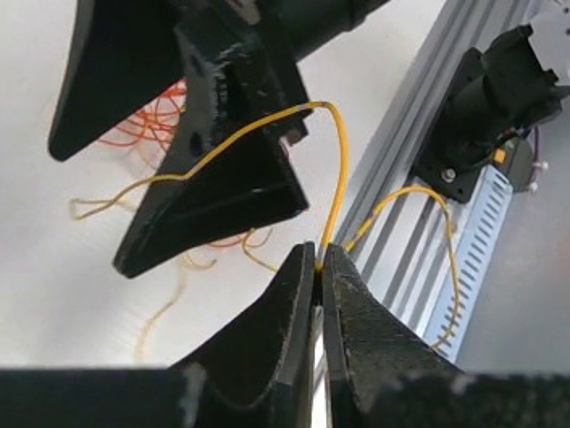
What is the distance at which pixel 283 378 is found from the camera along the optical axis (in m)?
0.074

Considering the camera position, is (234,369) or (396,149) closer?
(234,369)

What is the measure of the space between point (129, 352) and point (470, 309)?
12.56 inches

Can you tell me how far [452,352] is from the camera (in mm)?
576

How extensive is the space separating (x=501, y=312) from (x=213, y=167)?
1.537 feet

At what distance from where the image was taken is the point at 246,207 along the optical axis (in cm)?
25.1

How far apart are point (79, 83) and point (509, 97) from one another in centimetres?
42.6

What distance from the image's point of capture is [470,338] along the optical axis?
0.589 metres

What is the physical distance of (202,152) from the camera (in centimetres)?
22.2

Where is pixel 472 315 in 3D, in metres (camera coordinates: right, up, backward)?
(0.179, -0.097, -0.599)

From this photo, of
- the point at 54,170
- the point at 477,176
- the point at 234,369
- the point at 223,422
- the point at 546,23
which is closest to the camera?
the point at 223,422

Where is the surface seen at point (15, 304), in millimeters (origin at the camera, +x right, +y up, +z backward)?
(-181, -60, -439)

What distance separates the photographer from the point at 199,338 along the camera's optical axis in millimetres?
485

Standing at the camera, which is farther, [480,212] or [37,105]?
[480,212]

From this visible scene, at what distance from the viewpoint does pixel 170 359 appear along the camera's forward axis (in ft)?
1.544

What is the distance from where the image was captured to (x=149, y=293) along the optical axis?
0.480 metres

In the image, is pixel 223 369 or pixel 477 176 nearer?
pixel 223 369

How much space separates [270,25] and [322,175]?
1.295 feet

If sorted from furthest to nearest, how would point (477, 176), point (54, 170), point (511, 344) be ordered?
point (477, 176), point (511, 344), point (54, 170)

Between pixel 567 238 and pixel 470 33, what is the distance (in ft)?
0.868

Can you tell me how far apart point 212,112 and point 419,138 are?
0.469 meters

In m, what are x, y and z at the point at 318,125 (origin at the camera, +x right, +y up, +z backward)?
(0.033, 0.084, -0.597)

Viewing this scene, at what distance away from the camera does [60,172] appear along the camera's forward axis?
0.480 metres
